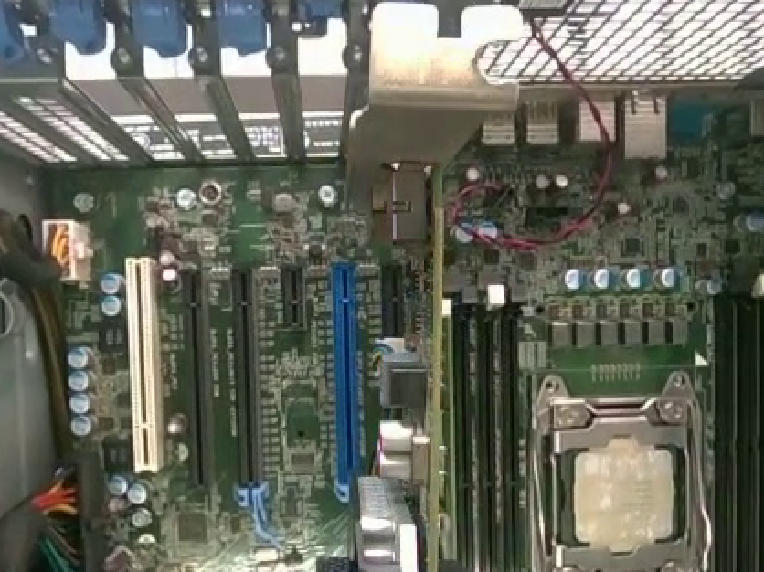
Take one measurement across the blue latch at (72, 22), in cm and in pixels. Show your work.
Real size ≈ 1.3 cm
Edges: (50, 22), (105, 22)
Apparent size = 105 − 50 = 55 px
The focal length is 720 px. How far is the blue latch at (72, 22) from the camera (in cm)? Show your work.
Depth = focal length × real size / apparent size = 720 × 1.3 / 55 = 17.0 cm
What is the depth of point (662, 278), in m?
0.300
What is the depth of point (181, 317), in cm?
29.9
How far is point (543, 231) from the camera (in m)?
0.304
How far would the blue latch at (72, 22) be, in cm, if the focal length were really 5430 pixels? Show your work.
Depth = focal length × real size / apparent size = 5430 × 1.3 / 55 = 128.3 cm
